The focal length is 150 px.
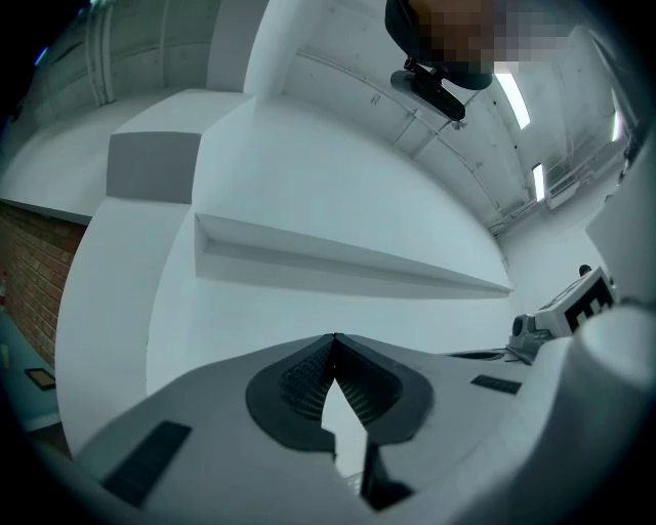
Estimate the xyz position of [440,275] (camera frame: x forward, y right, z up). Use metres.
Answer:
(0.911, 0.741, -0.098)

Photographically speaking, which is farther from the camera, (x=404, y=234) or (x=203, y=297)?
(x=404, y=234)

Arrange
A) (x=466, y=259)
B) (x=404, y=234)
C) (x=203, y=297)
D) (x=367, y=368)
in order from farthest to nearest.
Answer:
1. (x=466, y=259)
2. (x=404, y=234)
3. (x=203, y=297)
4. (x=367, y=368)

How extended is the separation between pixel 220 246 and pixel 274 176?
0.335 m

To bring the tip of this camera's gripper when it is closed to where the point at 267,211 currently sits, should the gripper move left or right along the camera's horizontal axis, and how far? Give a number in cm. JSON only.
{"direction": "left", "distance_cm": 20.8}

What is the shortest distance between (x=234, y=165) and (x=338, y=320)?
0.730 m

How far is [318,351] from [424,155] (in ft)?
7.992

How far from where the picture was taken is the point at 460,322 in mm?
963

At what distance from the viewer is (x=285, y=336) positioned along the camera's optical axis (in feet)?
1.596

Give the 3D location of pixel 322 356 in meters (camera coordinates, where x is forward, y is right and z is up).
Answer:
(0.085, -0.005, -0.058)

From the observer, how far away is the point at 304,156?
2.237 feet

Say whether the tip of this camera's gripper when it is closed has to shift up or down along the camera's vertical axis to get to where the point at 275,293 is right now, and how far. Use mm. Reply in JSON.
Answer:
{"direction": "down", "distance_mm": 65}

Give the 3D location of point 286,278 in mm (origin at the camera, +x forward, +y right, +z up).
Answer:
(573, -165, -67)

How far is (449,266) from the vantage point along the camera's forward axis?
0.857 metres

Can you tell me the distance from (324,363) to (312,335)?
1.600 feet

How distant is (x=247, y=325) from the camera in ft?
1.479

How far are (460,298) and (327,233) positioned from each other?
1331 mm

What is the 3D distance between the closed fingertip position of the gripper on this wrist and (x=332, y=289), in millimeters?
530

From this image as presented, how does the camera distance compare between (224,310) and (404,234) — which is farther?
(404,234)

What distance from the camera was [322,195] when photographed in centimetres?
60.6

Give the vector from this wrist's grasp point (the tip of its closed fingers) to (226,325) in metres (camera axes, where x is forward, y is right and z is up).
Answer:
(0.311, -0.340, -0.154)

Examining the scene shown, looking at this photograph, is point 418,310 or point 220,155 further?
point 418,310

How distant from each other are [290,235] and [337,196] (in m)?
0.295

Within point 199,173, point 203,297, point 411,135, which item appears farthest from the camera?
point 411,135

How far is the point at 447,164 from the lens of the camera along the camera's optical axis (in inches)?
65.33

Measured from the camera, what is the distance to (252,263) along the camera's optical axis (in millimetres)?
540

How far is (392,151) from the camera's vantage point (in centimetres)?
137.2
